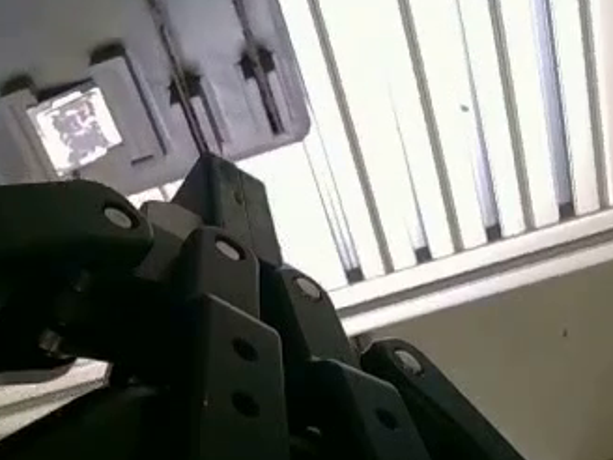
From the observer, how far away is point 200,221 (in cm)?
13.4

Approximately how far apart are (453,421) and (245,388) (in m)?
0.04

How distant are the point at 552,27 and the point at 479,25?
3.6 cm

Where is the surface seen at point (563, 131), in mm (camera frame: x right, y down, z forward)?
(131, -51, 402)

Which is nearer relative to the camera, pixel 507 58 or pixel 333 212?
pixel 507 58

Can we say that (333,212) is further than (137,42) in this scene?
Yes

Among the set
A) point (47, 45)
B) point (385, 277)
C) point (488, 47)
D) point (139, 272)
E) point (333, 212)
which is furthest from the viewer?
point (385, 277)

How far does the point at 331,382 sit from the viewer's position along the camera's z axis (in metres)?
0.10

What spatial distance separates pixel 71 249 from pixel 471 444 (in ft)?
0.20

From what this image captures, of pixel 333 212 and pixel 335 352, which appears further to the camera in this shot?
pixel 333 212

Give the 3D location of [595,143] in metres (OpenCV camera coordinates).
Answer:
(0.148, -0.045, 0.406)

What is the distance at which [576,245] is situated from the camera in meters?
0.44

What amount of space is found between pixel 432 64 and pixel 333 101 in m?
0.05

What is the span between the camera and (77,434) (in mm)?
74

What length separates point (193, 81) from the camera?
34.6 centimetres

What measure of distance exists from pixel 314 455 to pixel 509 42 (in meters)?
0.31

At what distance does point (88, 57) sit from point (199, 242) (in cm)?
24.8

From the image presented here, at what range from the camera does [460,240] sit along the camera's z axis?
42.6 centimetres

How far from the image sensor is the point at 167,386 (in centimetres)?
9.0

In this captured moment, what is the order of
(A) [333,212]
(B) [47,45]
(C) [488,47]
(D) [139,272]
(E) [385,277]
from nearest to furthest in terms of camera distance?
(D) [139,272] → (B) [47,45] → (C) [488,47] → (A) [333,212] → (E) [385,277]

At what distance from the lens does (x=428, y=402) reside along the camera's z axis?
11.0 cm

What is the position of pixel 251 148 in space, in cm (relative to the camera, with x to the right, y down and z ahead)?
(-2.8, -4.1, 36.9)

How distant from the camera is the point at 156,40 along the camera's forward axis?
1.094ft
